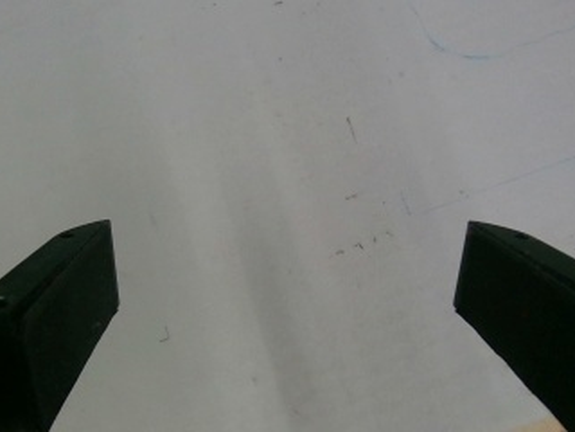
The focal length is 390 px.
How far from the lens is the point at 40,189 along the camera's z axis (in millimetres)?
211

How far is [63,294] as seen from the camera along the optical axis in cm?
6.9

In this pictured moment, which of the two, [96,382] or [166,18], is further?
[166,18]

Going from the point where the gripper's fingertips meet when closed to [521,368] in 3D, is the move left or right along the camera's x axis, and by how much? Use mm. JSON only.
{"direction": "right", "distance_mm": 50}

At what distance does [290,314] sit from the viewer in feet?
0.696

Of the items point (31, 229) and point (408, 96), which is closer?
point (31, 229)

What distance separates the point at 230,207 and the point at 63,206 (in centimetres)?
9.5

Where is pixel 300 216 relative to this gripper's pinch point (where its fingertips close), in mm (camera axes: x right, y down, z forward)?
(9, -6, 107)

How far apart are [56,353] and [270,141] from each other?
0.574 feet

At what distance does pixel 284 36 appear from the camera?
0.234m

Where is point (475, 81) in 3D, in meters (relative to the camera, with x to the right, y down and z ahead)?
(0.109, -0.078, 0.239)

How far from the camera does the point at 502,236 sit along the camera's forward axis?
0.297ft

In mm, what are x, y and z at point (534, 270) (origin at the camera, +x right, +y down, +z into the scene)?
(47, 11, 80)

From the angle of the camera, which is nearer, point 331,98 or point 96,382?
point 96,382

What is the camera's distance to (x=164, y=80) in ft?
0.738

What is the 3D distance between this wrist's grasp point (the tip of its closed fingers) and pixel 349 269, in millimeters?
113

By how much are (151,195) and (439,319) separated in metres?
0.171

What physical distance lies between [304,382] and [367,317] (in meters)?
0.048

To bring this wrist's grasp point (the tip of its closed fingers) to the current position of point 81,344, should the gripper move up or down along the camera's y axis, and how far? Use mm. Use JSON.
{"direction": "down", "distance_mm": 20}

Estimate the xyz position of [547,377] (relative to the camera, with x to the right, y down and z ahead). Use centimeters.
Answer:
(4.9, 3.0, 7.8)

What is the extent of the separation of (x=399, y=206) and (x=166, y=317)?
143mm

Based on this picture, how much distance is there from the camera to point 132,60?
0.225 m

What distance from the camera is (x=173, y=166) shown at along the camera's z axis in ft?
0.716

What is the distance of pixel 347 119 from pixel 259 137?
5.2cm

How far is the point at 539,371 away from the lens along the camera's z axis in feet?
0.262
